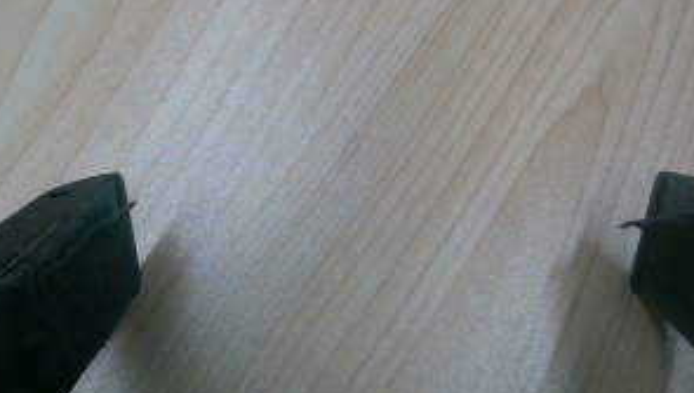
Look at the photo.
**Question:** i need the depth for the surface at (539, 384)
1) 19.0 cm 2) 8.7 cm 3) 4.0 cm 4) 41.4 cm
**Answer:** 2

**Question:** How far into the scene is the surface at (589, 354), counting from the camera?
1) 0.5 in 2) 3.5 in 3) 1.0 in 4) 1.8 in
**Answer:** 2

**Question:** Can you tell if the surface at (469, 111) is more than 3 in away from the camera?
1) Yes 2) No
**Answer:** 1

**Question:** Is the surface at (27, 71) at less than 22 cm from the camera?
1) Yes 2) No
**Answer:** 1

